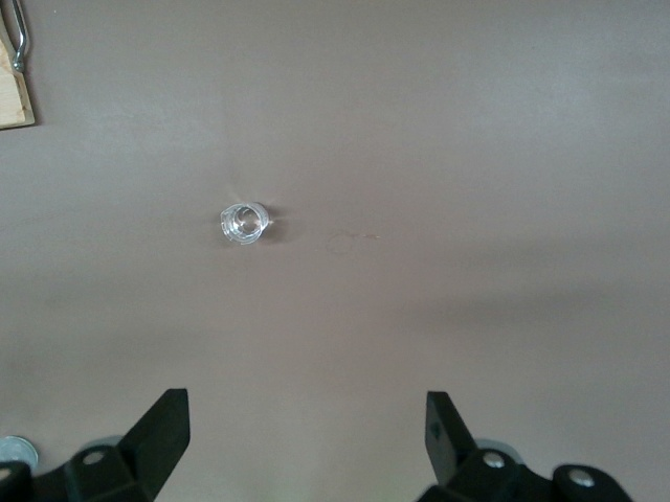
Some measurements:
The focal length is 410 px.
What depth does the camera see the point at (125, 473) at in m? 0.101
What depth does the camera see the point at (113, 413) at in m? 0.599
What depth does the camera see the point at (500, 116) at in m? 0.512
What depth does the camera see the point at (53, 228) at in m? 0.541
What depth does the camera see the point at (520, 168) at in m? 0.526
